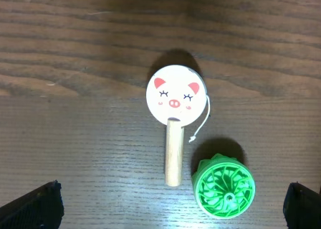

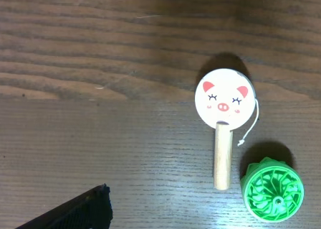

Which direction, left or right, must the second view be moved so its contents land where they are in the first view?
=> left
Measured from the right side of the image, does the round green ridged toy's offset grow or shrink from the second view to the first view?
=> grow
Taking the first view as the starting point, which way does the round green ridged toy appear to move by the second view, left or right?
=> right
